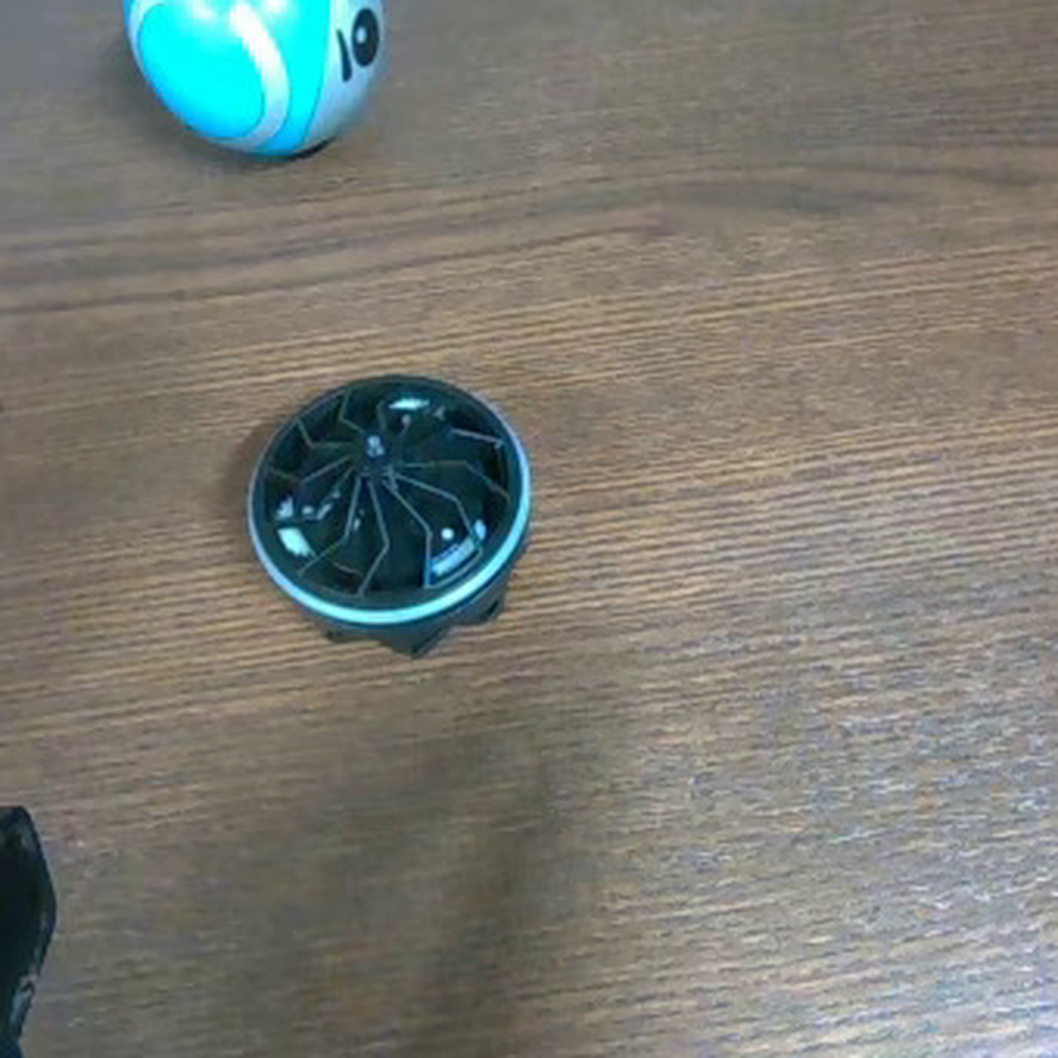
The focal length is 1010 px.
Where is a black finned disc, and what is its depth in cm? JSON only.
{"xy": [393, 468], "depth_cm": 18.9}
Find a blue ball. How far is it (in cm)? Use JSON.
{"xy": [253, 10], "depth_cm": 21.9}
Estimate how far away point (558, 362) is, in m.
0.230
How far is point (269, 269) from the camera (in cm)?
24.6
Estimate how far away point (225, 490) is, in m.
0.215
